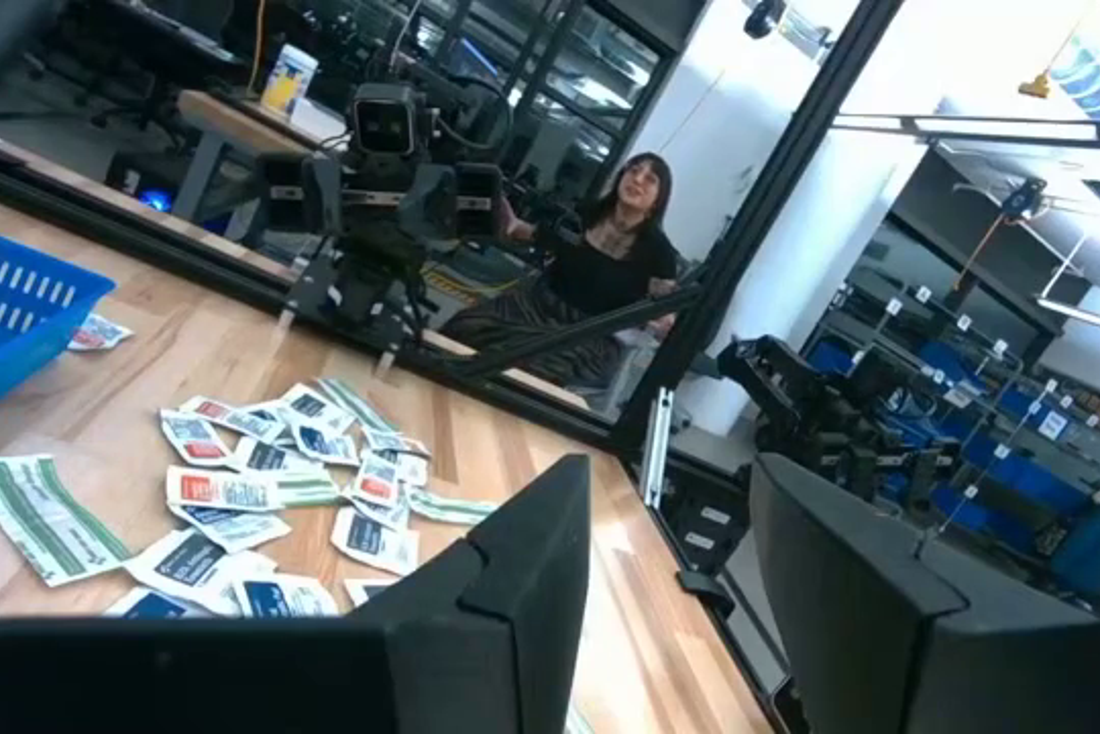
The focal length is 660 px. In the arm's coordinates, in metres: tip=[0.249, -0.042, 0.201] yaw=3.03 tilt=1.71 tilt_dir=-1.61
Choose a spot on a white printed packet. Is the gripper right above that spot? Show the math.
White printed packet: pixel (229, 490)
Spot straight below the gripper: below the image
Error right in the image ≈ -0.172 m
Error up in the image ≈ 0.270 m
Image right, in the arm's axes = (cos(yaw), sin(yaw)) = (cos(3.03), sin(3.03)) = (-0.994, 0.111)
Image up, in the arm's axes = (-sin(yaw), cos(yaw)) = (-0.111, -0.994)
Move = error right × image right + error up × image up = -0.172 × (-0.994, 0.111) + 0.270 × (-0.111, -0.994) = (0.141, -0.287) m
Target = tip + move = (0.249, -0.042) + (0.141, -0.287) = (0.390, -0.329) m
Distance to move = √(0.141² + (-0.287)²) = 0.320 m
Lined up (within 0.02 m)? 0.320 ≥ 0.02, so no
